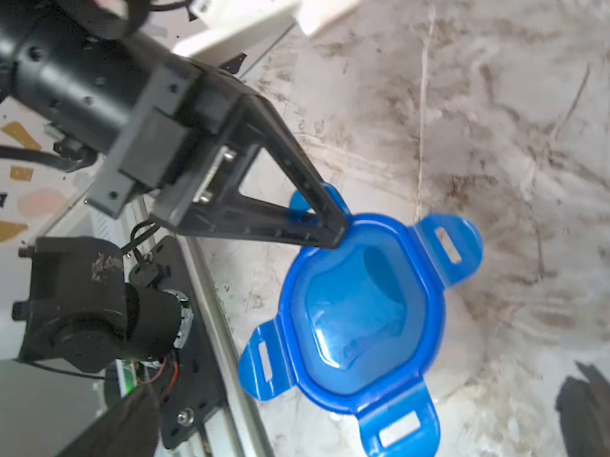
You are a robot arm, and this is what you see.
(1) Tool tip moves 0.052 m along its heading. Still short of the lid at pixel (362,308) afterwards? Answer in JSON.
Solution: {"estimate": true}
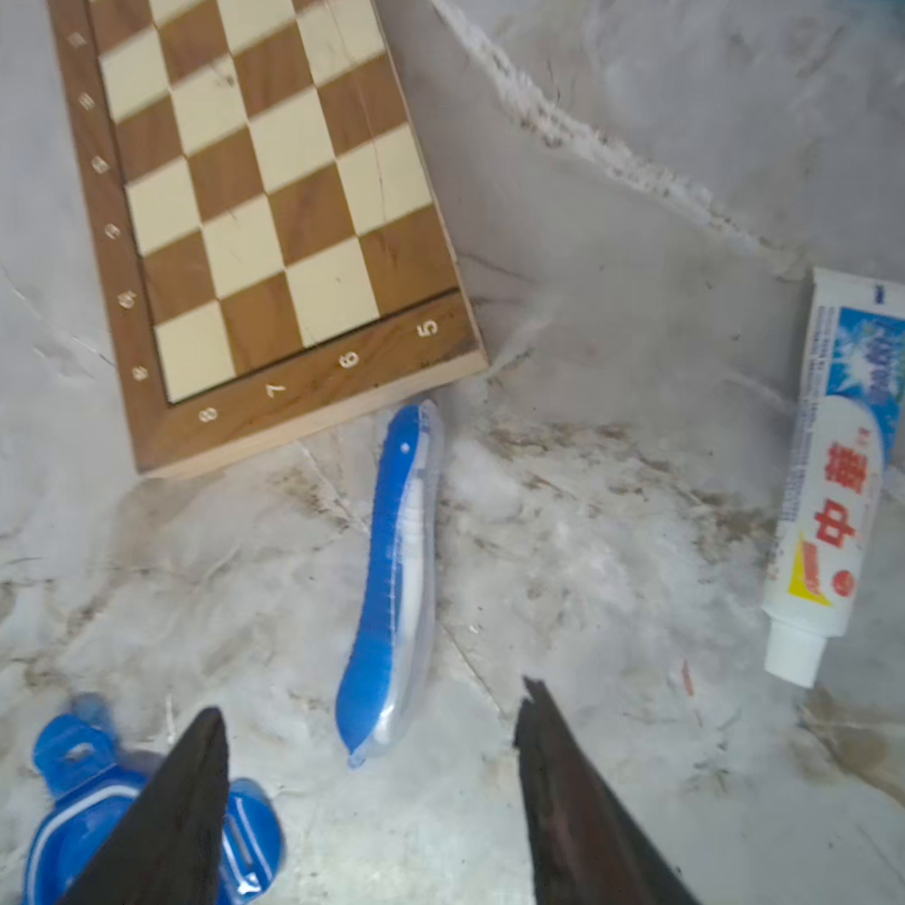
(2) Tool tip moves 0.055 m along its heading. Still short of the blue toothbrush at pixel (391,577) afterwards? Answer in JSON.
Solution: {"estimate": true}
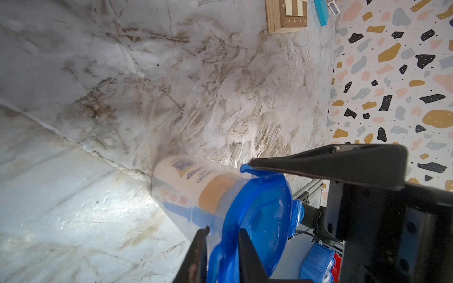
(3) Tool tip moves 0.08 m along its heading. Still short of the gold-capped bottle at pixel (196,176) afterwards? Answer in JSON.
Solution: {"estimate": false}
